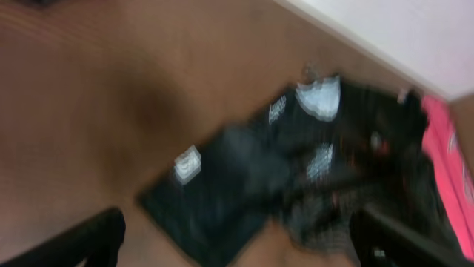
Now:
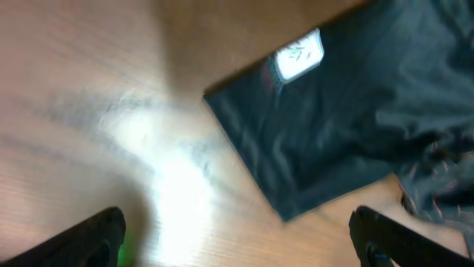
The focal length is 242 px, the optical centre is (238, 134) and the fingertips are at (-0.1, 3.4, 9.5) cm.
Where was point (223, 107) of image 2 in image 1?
[148, 203]
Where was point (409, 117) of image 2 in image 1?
[262, 183]
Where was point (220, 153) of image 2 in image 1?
[153, 240]
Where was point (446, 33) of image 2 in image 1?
[255, 140]
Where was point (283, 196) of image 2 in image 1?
[206, 257]
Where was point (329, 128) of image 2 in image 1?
[220, 202]
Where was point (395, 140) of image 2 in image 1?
[262, 199]
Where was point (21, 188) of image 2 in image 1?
out of view
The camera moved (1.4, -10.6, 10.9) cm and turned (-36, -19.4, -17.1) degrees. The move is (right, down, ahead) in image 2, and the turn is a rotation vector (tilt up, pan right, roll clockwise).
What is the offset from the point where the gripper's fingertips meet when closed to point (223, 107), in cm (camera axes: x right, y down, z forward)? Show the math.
Match in image 1: (148, 203)
Lens distortion: small
Corrected for the turn = (148, 203) rotated by (36, 19.4, 17.1) degrees = (241, 29)
Parallax in y = 29 - 107 = -78 px
Pixels from centre = 29 - 134 = -105 px
Depth = (focal length · move down - pixels from centre · move ahead) / parallax = (242 · (-10.6) - (-105) · 10.9) / (-78) = (-2565.2 - (-1144.5)) / (-78) = -1420.7 / (-78) = 18.2 cm
Right of the camera = (x - centre x) · depth / focal length = (223 - 238) · 18.2 / 242 = -1.1 cm
Down from the camera = (y - centre y) · depth / focal length = (107 - 134) · 18.2 / 242 = -2.0 cm
Offset = (right, down, depth) - fingertips = (-1.1, -2.0, 18.2) - (-0.1, 3.4, 9.5) = (-1.0, -5.4, 8.7) cm
Would the fingertips close on that exact spot? no
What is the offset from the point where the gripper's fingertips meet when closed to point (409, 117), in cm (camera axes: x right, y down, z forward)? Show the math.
Match in image 1: (262, 183)
Lens distortion: small
Corrected for the turn = (262, 183) rotated by (36, 19.4, 17.1) degrees = (365, 42)
Parallax in y = 42 - 117 = -75 px
Pixels from centre = 42 - 134 = -92 px
Depth = (focal length · move down - pixels from centre · move ahead) / parallax = (242 · (-10.6) - (-92) · 10.9) / (-75) = (-2565.2 - (-1002.8)) / (-75) = -1562.4 / (-75) = 20.8 cm
Right of the camera ≈ 14.9 cm
Down from the camera ≈ -1.4 cm
Offset = (right, down, depth) - fingertips = (14.9, -1.4, 20.8) - (-0.1, 3.4, 9.5) = (15.0, -4.8, 11.3) cm
Would the fingertips close on that exact spot? no
